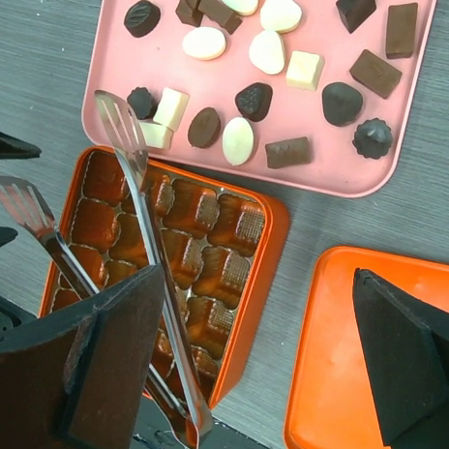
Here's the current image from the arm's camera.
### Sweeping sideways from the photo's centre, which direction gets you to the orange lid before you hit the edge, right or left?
Right.

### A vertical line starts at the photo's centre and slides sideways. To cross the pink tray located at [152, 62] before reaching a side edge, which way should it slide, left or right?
Left.

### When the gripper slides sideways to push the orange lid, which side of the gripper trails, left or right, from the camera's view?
Left.

